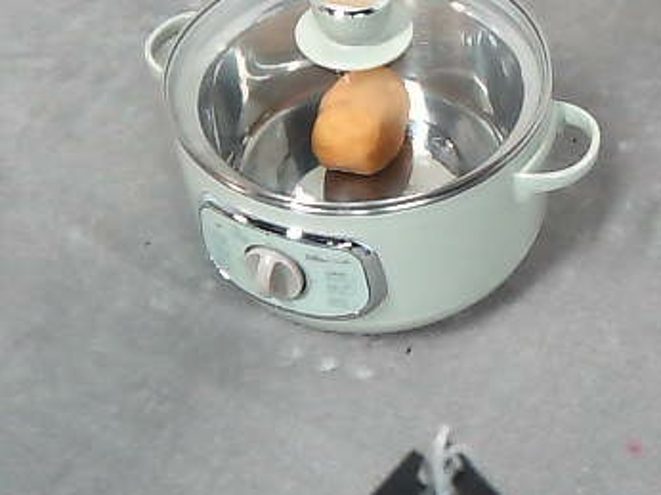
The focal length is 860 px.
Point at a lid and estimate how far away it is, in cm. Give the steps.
Pixel: (447, 29)
Edge pixels: (165, 83), (549, 83)
Apparent size = 549 − 165 = 384 px
True size ≈ 24.1 cm
Distance from the camera = focal length × true size ÷ apparent size = 860 × 24.1 ÷ 384 = 54.0 cm
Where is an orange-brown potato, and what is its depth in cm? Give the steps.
Pixel: (362, 119)
Edge pixels: (318, 114), (406, 126)
Apparent size = √((406 − 318)² + (126 − 114)²) = 89 px
True size ≈ 6.0 cm
Distance from the camera = focal length × true size ÷ apparent size = 860 × 6.0 ÷ 89 = 58.0 cm
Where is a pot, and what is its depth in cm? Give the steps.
Pixel: (447, 260)
Edge pixels: (192, 197), (550, 83)
Apparent size = √((550 − 192)² + (197 − 83)²) = 376 px
True size ≈ 22.9 cm
Distance from the camera = focal length × true size ÷ apparent size = 860 × 22.9 ÷ 376 = 52.4 cm
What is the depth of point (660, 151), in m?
0.675
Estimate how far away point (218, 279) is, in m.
0.606
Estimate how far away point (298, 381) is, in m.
0.558
